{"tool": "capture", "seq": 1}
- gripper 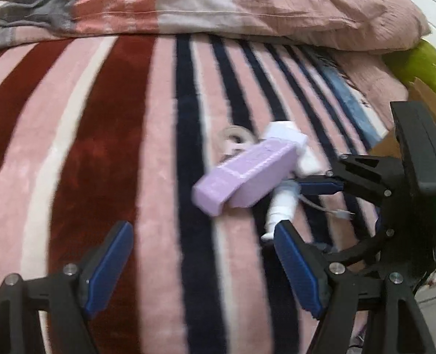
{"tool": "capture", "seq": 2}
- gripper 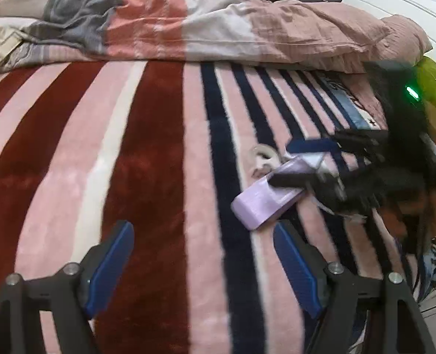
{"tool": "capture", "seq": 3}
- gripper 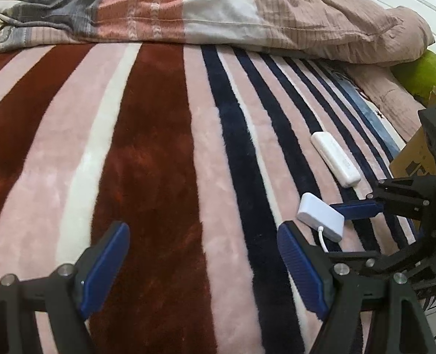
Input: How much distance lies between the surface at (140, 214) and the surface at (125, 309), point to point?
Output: approximately 6.7 cm
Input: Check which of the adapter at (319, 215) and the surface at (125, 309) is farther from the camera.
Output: the adapter at (319, 215)
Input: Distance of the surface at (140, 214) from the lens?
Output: approximately 14.9 cm
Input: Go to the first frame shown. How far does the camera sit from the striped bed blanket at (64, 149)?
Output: approximately 18.0 cm
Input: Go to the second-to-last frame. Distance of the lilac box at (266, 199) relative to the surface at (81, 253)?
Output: approximately 17.6 cm
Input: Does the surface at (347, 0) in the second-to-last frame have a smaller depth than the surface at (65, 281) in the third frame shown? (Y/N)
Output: N
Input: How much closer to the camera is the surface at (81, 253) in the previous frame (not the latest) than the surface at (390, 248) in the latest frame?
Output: 5.1 cm
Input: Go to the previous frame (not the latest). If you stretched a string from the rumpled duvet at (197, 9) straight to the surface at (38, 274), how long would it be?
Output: approximately 51.8 cm
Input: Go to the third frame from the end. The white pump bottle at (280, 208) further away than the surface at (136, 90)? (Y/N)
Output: N
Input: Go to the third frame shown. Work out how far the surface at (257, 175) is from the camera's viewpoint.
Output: approximately 20.9 cm
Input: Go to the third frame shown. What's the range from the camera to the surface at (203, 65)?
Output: approximately 32.2 cm
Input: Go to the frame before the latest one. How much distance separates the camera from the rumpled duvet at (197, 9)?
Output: approximately 38.3 cm
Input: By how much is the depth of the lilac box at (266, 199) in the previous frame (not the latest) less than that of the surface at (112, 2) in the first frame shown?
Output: 5.9 cm
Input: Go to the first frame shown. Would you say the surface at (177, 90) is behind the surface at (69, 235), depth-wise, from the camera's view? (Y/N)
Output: Y
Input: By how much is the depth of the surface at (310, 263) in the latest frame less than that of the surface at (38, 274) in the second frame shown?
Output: 4.5 cm
